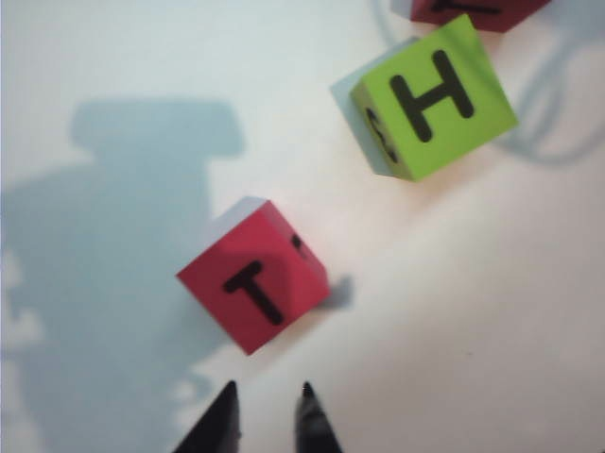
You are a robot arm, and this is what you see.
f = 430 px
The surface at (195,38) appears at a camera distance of 0.22 m.
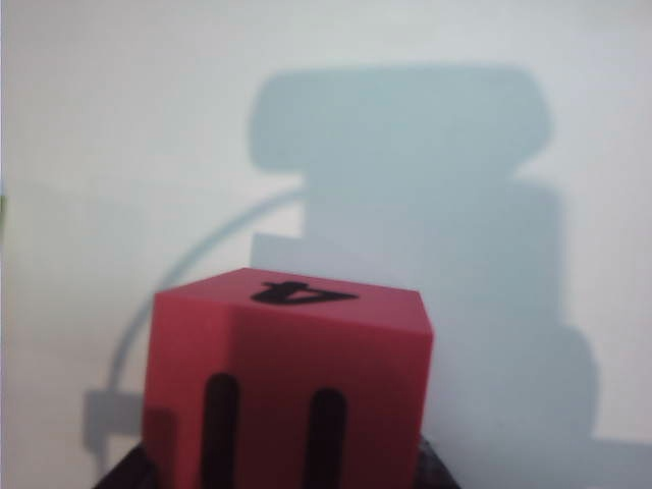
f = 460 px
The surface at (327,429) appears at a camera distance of 0.08 m.
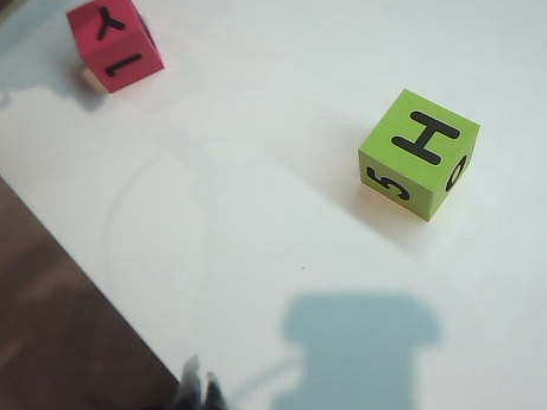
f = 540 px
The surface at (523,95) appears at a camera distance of 0.37 m.
